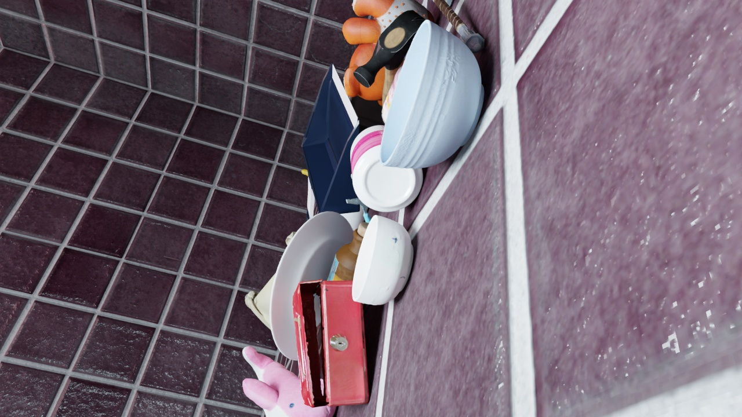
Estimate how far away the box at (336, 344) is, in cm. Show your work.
Endpoints: (325, 280), (335, 405)
Physical span ≈ 16.5 cm
Apparent span = √((335 - 325)² + (405 - 280)²) = 125 px
Focal length ≈ 530 px
Distance = focal length × physical span / apparent span = 530 × 16.5 / 125 = 70.0 cm
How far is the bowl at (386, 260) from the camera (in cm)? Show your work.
Endpoints: (394, 220), (373, 305)
Physical span ≈ 10.4 cm
Apparent span = √((394 - 373)² + (305 - 220)²) = 88 px
Distance = focal length × physical span / apparent span = 530 × 10.4 / 88 = 62.6 cm
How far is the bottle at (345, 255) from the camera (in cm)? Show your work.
Endpoints: (361, 222), (345, 280)
Physical span ≈ 9.2 cm
Apparent span = √((361 - 345)² + (280 - 222)²) = 60 px
Distance = focal length × physical span / apparent span = 530 × 9.2 / 60 = 81.3 cm
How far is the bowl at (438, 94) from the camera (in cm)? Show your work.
Endpoints: (444, 29), (402, 168)
Physical span ≈ 14.7 cm
Apparent span = √((444 - 402)² + (168 - 29)²) = 145 px
Distance = focal length × physical span / apparent span = 530 × 14.7 / 145 = 53.7 cm
